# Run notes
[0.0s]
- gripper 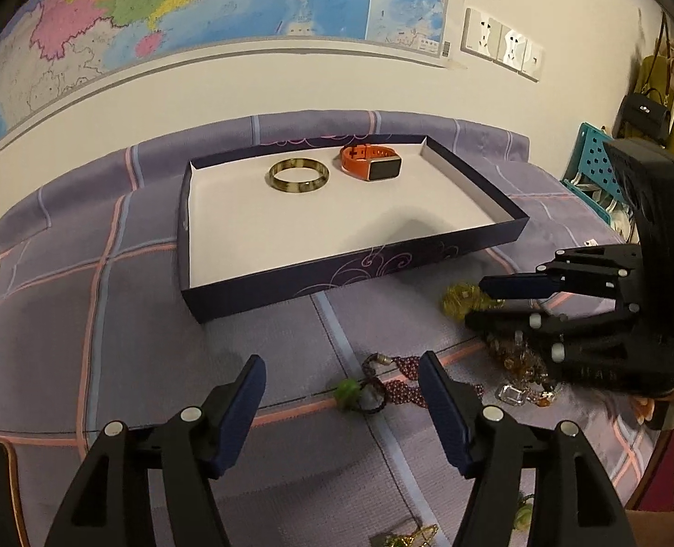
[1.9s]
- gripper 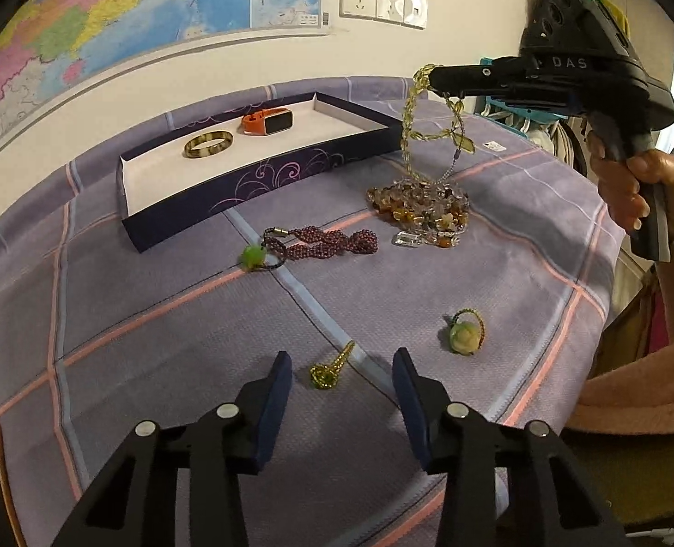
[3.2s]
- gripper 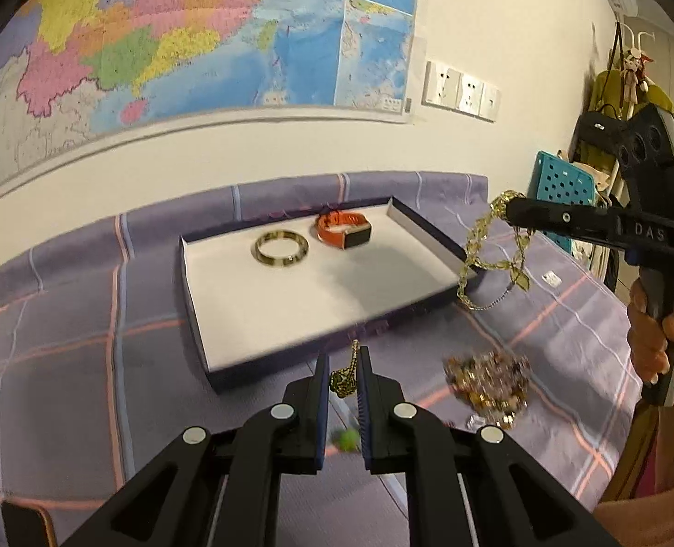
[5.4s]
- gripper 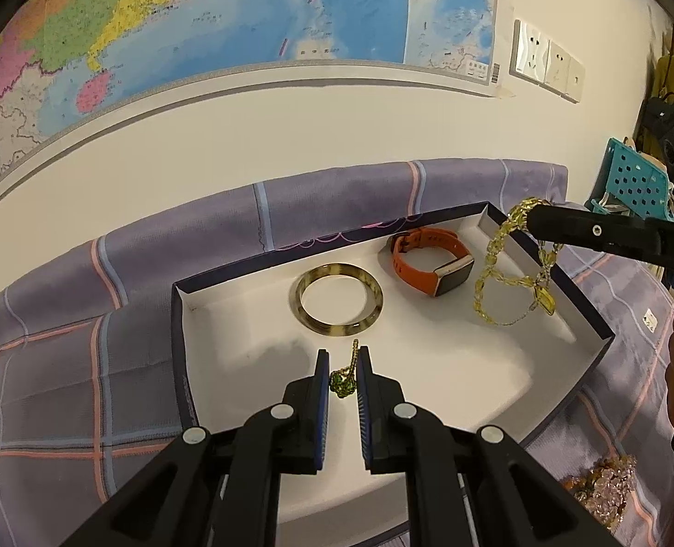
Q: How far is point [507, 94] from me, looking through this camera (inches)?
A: 11.0
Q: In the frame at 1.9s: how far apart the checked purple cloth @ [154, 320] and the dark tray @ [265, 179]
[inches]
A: 5.5
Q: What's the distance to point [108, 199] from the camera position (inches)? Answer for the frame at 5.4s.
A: 7.6
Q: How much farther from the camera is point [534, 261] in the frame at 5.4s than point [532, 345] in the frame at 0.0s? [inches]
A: 3.9
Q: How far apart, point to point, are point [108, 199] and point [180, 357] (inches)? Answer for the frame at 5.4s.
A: 6.9
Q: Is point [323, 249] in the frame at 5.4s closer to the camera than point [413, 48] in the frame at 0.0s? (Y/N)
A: Y
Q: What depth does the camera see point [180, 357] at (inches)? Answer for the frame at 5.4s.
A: 5.7
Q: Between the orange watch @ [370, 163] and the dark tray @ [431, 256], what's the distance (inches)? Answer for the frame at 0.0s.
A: 4.9
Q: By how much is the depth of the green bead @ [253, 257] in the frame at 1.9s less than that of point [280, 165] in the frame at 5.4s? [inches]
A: 3.4
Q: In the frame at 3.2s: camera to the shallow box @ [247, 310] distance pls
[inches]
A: 9.8
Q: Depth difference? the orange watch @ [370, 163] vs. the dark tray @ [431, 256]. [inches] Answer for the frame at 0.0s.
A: 2.6
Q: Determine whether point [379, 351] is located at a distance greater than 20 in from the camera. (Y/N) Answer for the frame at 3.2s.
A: N
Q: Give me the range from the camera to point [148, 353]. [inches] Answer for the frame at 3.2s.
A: 7.7
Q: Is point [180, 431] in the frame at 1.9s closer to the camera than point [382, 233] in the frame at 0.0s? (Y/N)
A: Y
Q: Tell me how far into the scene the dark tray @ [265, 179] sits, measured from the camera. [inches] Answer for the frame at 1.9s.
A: 8.7
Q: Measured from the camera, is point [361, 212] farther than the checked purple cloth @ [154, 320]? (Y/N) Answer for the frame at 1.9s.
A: Y
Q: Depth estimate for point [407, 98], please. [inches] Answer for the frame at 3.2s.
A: 16.3
